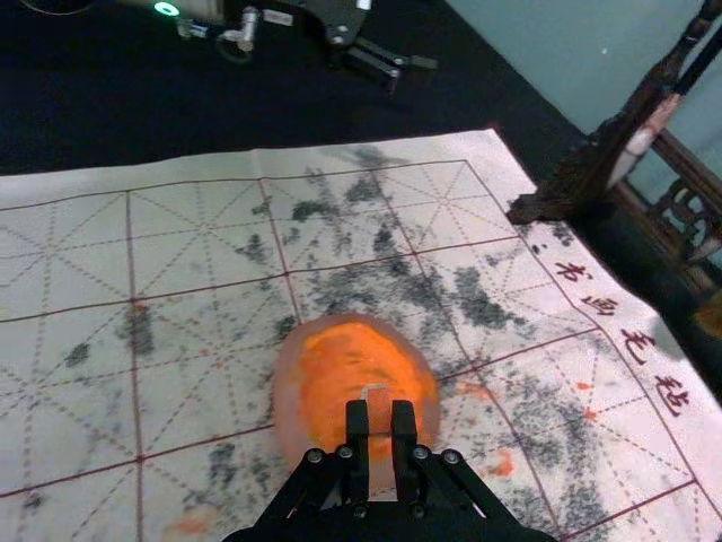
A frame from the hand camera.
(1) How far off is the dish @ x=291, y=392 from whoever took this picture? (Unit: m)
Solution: Looks like 0.240 metres.
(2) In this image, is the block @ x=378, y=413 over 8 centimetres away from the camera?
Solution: Yes.
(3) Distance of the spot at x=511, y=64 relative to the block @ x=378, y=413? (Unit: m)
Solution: approx 0.546 metres
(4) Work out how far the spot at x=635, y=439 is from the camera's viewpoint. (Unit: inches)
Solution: Roughly 10.3 inches.
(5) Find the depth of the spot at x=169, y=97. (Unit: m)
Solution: The camera is 0.411 metres from the spot at x=169, y=97.
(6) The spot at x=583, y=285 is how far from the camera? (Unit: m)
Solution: Roughly 0.338 metres.
